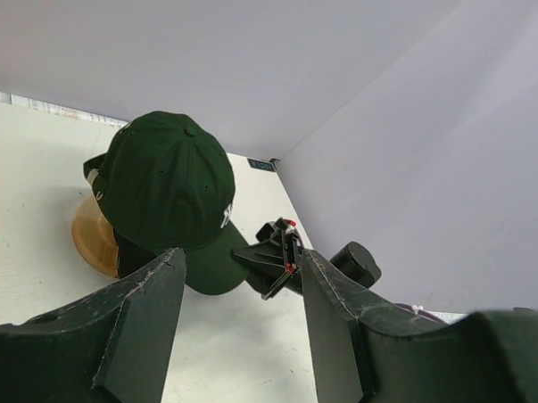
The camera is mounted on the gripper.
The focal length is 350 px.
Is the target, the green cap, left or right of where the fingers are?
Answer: Left.
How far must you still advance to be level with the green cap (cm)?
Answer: Approx. 20.0 centimetres.
